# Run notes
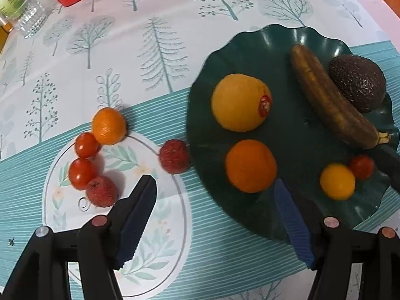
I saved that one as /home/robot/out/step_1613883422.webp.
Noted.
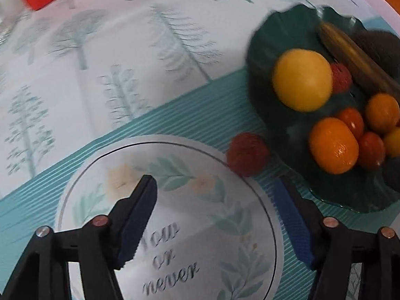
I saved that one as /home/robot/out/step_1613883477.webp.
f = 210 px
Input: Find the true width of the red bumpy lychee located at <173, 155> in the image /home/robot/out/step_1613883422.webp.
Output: 2.9 cm
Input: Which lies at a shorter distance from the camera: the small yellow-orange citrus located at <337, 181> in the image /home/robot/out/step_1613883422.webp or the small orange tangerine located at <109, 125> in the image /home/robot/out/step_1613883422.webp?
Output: The small yellow-orange citrus
